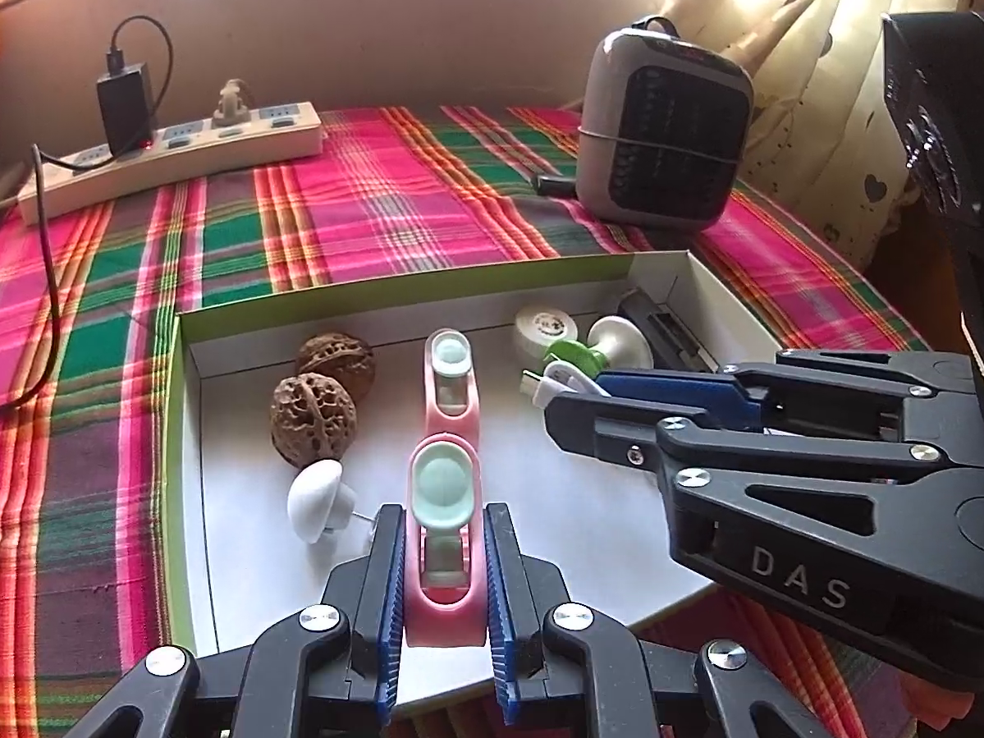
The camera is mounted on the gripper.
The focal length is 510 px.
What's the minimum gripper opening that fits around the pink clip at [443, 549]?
around 1.6 centimeters

